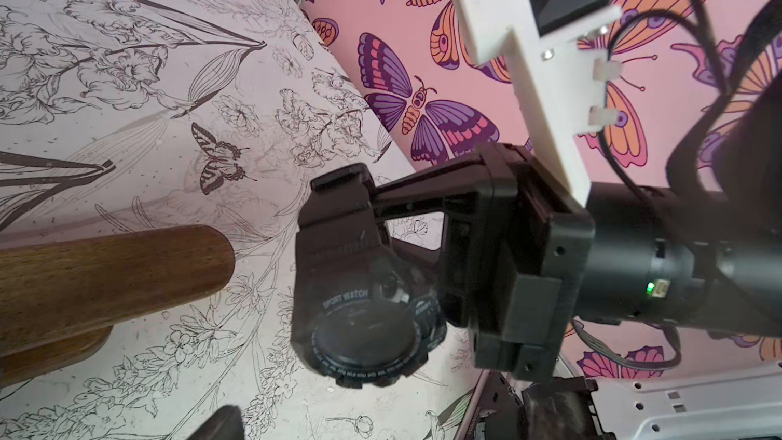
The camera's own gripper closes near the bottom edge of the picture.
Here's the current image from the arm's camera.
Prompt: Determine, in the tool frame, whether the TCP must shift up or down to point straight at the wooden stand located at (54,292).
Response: Down

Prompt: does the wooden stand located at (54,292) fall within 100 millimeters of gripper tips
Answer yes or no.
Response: No

